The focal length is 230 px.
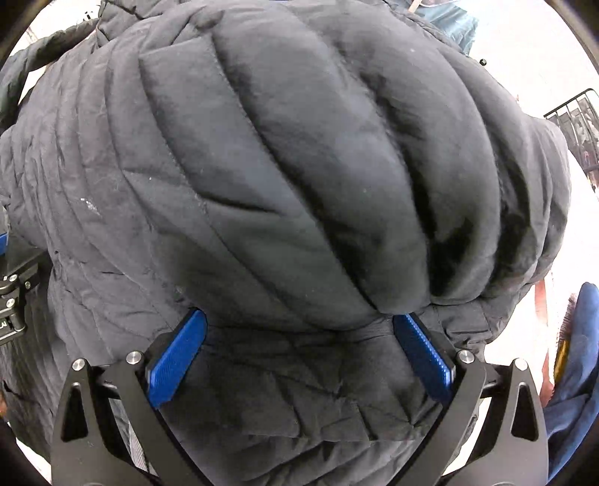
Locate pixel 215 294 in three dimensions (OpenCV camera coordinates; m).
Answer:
(-0.040, 0.023, 0.104)

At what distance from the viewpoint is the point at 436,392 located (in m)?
0.062

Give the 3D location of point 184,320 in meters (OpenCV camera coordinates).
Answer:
(-0.053, 0.035, 0.094)

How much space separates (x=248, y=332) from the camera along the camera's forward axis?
11.9 cm

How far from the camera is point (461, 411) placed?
0.041 meters

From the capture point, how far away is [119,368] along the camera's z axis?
0.056 meters

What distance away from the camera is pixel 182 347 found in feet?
0.275

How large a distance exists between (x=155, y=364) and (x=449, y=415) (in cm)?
9.8

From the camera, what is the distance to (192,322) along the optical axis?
3.79 inches

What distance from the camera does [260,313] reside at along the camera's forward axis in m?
0.107

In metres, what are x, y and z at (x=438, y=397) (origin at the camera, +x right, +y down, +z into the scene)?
(0.052, 0.056, 0.059)

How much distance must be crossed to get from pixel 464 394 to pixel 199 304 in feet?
0.398

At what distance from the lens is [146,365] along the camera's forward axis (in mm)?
63

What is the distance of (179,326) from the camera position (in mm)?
90
